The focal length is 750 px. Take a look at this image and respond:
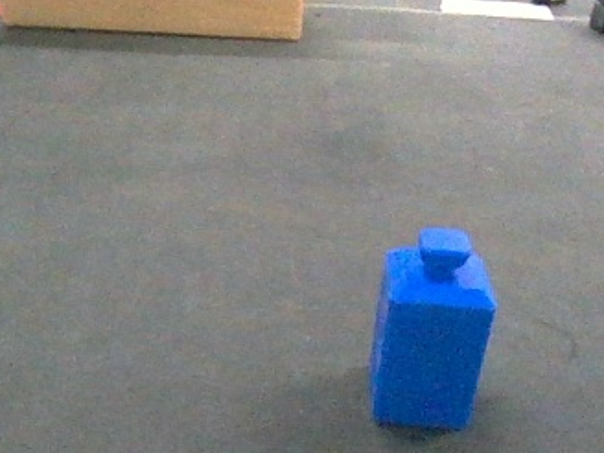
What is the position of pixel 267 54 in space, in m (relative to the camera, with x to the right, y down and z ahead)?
(-0.050, -0.240, 1.082)

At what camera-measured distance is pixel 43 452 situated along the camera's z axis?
0.317 m

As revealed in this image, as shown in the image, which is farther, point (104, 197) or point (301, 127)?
point (301, 127)

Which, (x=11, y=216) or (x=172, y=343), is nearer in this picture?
(x=172, y=343)

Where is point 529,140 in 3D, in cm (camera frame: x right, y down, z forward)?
(22.8, -8.4, 77.8)

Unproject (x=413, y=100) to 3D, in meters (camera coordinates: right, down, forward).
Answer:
(0.127, -0.144, 0.891)

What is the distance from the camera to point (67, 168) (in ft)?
2.080

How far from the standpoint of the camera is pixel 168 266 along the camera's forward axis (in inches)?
18.94

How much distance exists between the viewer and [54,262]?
476mm

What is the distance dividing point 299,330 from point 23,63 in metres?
0.708

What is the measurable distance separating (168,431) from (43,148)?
0.418m

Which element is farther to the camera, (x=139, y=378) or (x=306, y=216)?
(x=306, y=216)

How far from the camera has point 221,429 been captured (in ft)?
1.108

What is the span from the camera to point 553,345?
0.421 m

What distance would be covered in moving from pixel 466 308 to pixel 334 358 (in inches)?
3.89

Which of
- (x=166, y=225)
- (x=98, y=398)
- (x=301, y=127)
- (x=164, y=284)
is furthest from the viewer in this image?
(x=301, y=127)

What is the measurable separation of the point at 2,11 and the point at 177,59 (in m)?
0.331

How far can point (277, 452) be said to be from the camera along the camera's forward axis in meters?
0.327

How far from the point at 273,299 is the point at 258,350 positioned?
5.5 centimetres

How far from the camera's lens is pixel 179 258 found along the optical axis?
1.609 feet

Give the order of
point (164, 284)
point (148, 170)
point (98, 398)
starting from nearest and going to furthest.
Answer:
point (98, 398)
point (164, 284)
point (148, 170)

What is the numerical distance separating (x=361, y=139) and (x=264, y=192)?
17.4 cm

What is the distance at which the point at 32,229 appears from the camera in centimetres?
52.1
